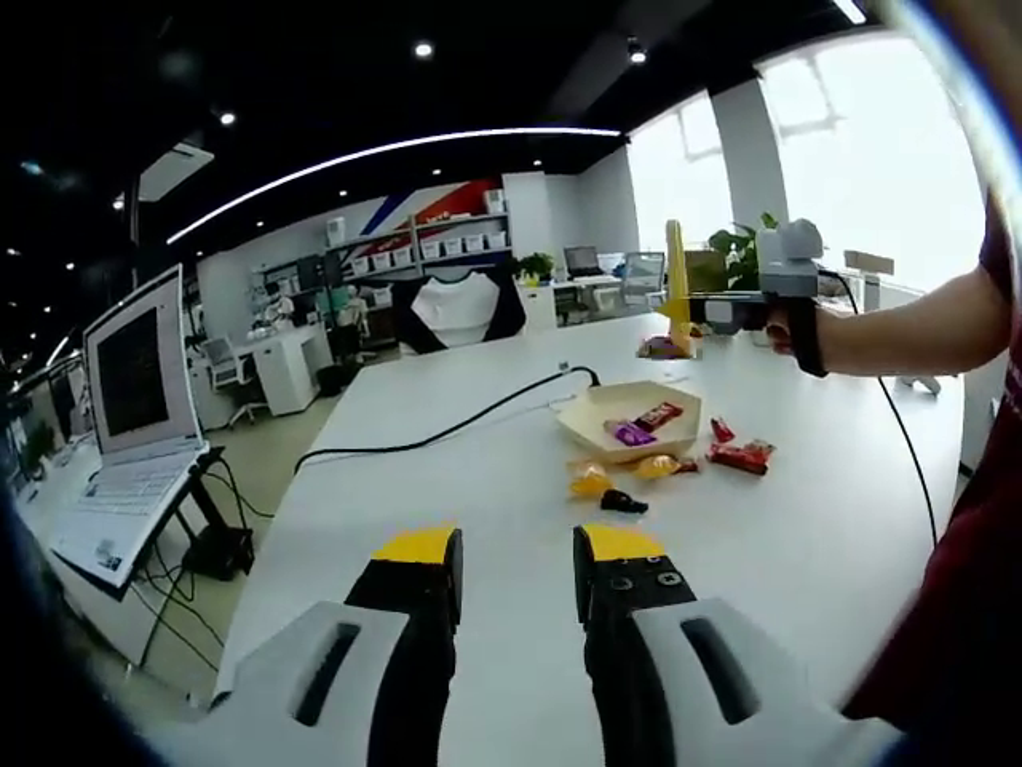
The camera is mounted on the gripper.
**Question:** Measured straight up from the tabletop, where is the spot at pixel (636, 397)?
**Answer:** It's 0.6 in up.

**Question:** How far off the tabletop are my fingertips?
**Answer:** The tips are 6.3 in up.

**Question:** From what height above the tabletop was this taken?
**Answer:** The camera is at 9.8 in.

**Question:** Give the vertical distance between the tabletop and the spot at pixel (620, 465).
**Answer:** Its height is 0.0 in.

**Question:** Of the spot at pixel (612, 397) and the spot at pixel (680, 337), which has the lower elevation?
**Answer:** It's the spot at pixel (612, 397).

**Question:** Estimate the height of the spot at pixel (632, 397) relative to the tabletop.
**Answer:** Its height is 0.6 in.

